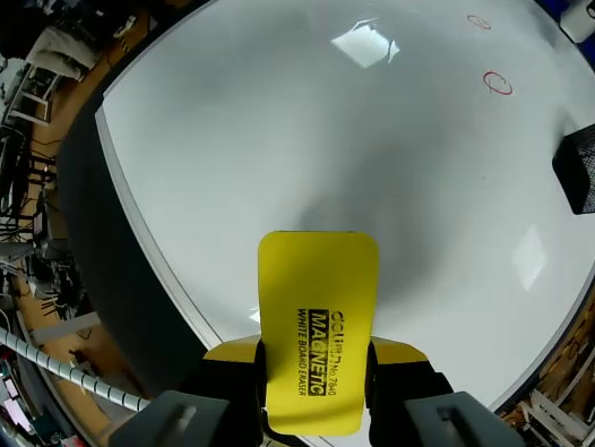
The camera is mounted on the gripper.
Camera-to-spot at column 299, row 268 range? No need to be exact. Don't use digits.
four inches
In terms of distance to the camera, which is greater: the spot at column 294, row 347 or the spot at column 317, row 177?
the spot at column 317, row 177
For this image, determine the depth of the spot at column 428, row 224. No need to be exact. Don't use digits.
six inches
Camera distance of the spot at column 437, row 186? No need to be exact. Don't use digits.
six inches
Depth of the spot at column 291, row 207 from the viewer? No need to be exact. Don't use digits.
six inches
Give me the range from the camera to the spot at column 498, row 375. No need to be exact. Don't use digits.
five inches
